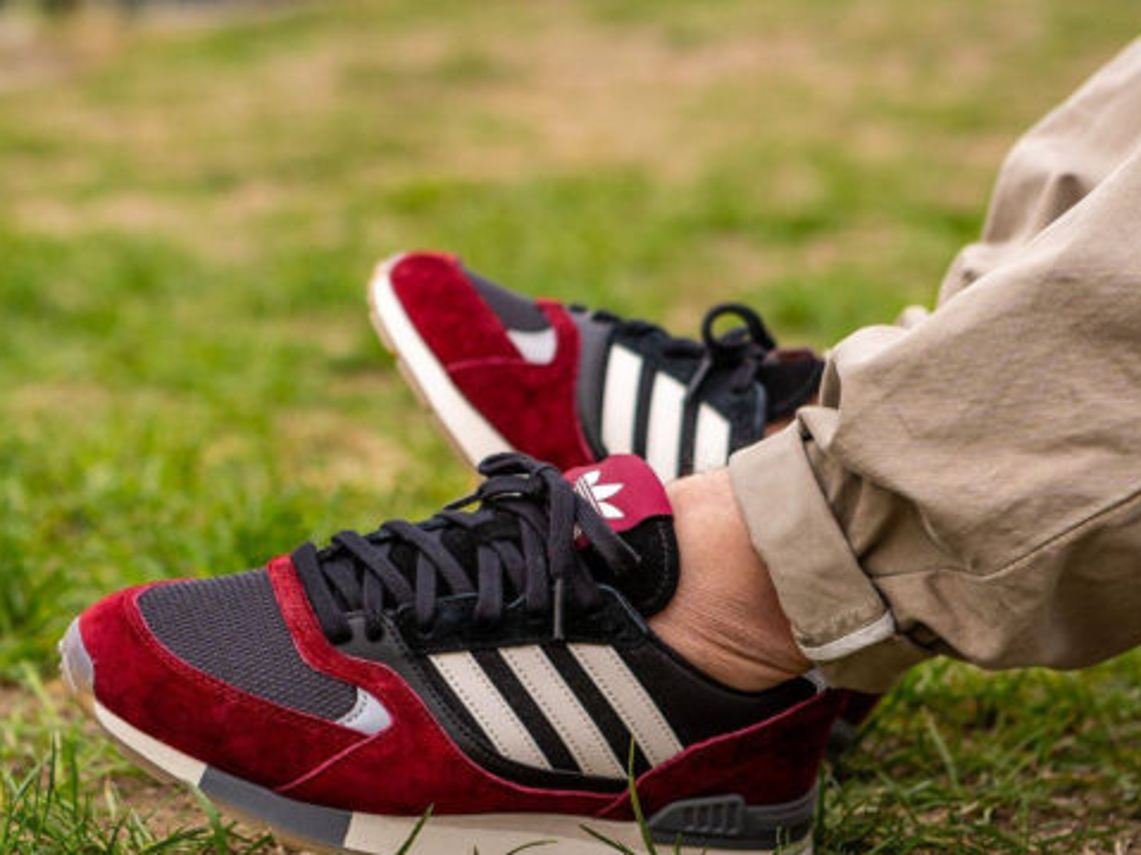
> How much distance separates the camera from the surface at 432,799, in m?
Approximately 0.825 m.
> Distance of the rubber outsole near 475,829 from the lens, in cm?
The depth is 83.3 cm.
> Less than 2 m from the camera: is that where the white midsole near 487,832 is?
yes
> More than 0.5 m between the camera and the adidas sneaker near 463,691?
yes
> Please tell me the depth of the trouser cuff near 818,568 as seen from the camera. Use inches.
It's about 31.1 in away.
